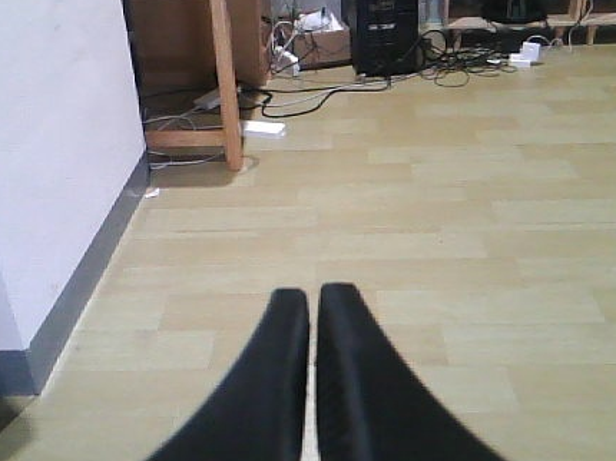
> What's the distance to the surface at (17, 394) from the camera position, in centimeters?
around 143.0 centimeters
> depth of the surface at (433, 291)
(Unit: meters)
around 1.647 meters
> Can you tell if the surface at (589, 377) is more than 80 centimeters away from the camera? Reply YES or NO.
YES
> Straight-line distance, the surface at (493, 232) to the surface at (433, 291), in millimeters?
around 309 millimeters
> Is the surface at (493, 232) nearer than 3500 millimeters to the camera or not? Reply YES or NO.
YES
